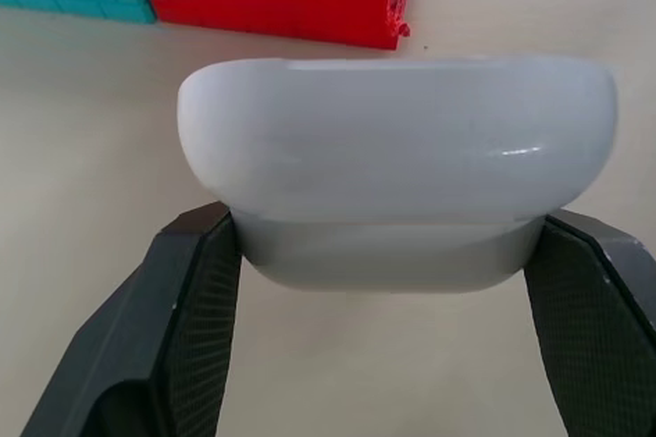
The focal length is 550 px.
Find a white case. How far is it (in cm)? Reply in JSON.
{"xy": [396, 166], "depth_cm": 7.1}
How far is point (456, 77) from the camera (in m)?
0.070
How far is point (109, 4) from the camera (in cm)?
20.5
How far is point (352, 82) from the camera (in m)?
0.071
